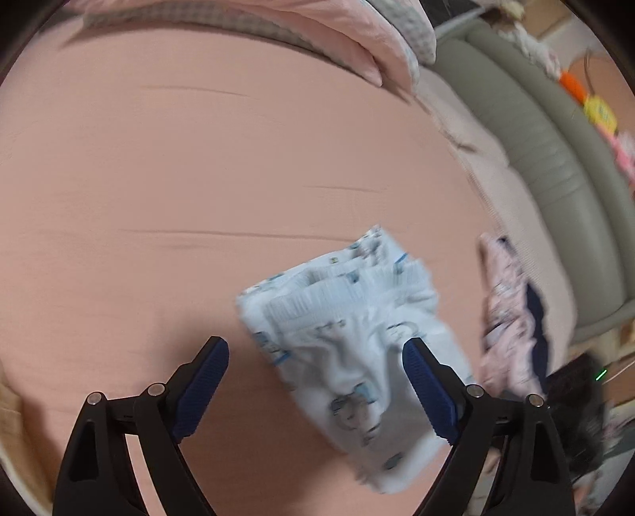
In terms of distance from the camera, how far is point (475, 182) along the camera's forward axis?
19.28 inches

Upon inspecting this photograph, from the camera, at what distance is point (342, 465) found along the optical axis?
142mm

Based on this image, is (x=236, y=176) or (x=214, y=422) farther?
(x=236, y=176)

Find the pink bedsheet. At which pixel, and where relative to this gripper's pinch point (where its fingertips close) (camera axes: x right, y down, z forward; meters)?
(198,158), offset (-0.096, -0.132, 0.045)

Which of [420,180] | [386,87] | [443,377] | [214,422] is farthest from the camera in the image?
[386,87]

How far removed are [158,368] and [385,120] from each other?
1.549 ft

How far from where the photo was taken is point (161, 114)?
0.170m

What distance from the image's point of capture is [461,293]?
0.927 feet

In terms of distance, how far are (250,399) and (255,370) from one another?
0.063ft

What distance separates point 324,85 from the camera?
32.2 cm

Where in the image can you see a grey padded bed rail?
(556,158)

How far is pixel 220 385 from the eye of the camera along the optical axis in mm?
131

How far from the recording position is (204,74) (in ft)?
0.704

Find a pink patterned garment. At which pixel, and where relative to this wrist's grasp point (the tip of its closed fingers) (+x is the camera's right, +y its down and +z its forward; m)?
(507, 317), offset (0.270, 0.026, 0.128)

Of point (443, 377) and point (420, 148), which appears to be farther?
point (420, 148)

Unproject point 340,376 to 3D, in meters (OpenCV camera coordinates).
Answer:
(0.016, 0.060, 0.134)

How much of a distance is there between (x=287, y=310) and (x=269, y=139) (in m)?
0.176

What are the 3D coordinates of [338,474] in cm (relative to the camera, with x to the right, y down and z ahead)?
(1.9, 14.9, 13.8)

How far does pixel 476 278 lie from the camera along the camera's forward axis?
1.051ft

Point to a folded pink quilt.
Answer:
[337,35]

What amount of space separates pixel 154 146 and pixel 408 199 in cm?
29.2
